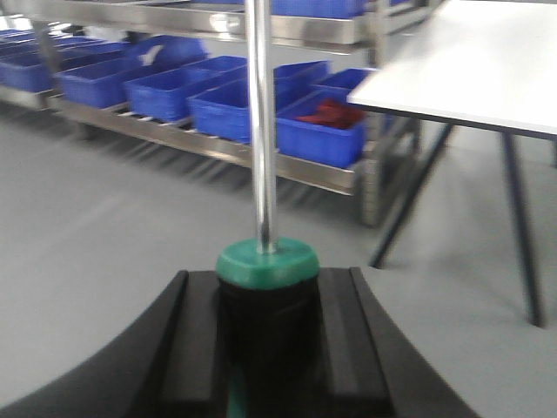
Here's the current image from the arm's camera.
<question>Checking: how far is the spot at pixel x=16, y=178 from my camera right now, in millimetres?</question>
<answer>2507</answer>
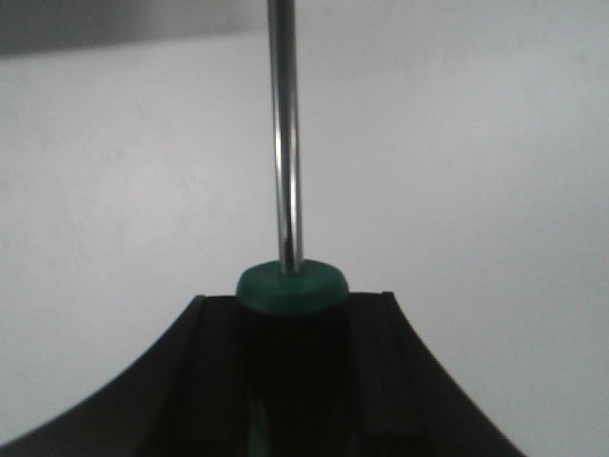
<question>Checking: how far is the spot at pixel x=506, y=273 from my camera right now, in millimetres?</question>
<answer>349</answer>
